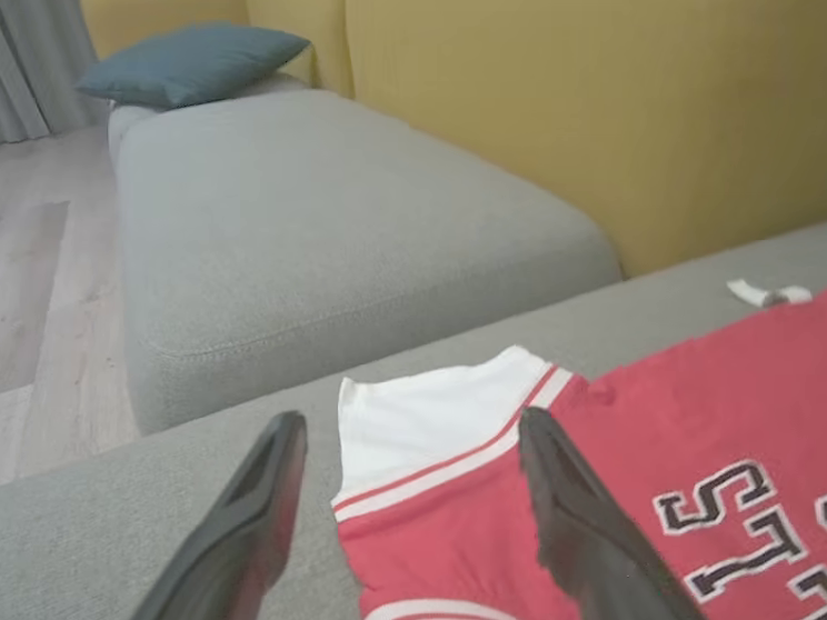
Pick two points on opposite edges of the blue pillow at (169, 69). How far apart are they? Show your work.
True size ≈ 65.2 cm
Edge pixels: (77, 88), (308, 42)
Size in the image = √((308 - 77)² + (88 - 42)²) = 236 px
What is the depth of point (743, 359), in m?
0.34
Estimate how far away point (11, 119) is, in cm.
280.8
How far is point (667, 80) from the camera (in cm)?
55.5
